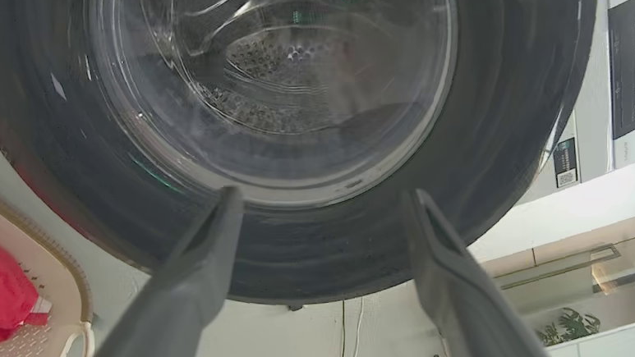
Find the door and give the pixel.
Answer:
(510, 93)

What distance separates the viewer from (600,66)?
340mm

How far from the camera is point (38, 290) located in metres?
0.42

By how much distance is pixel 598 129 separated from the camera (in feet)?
1.25

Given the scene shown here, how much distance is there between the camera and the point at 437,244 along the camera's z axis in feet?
0.28

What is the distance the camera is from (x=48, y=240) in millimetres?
425

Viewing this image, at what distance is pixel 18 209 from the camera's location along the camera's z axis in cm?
40.3

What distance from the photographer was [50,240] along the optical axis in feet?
1.40
